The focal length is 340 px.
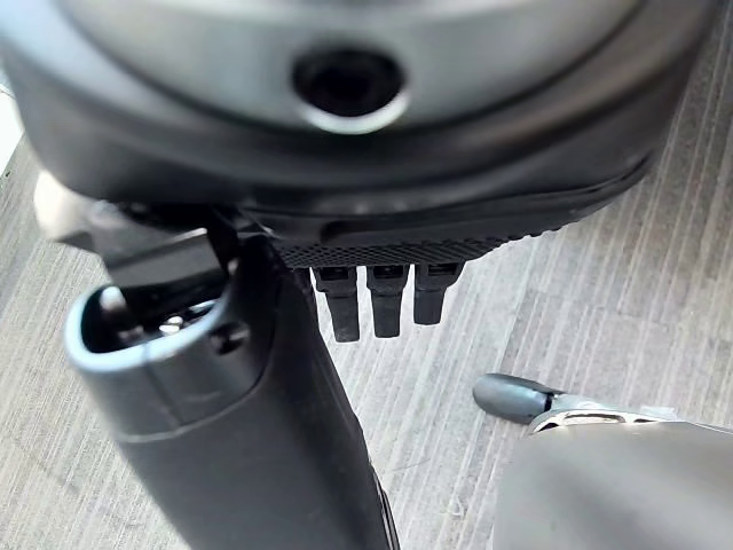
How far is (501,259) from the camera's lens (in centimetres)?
59.0

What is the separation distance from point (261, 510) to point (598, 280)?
63.6 cm

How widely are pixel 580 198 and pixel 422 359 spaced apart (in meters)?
0.543

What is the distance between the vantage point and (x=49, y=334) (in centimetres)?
77.1

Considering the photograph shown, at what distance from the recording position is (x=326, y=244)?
2.98 inches

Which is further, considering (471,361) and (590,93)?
(471,361)

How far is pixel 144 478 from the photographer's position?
7.2 centimetres

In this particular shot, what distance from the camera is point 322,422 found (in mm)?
77

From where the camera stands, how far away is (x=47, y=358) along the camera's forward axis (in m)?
0.761

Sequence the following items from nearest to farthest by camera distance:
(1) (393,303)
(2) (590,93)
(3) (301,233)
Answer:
(2) (590,93) < (3) (301,233) < (1) (393,303)

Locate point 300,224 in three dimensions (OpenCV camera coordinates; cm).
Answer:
(-1.3, -1.2, 6.7)

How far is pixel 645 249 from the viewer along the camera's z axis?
22.21 inches

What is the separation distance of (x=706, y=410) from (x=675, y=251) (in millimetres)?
250

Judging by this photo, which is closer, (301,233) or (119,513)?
(301,233)

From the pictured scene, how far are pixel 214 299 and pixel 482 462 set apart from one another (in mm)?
613

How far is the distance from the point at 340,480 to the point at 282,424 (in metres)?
0.025

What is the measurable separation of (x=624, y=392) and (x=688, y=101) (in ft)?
1.701

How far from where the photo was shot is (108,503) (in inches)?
26.87

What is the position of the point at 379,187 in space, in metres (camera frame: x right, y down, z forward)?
(0.002, -0.017, 0.058)

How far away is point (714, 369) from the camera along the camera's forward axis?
0.534m

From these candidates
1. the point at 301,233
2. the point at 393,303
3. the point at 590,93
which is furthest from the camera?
the point at 393,303

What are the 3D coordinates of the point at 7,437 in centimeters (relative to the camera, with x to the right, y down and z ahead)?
(-77.9, 32.5, 73.6)

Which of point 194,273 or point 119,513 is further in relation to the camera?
point 119,513
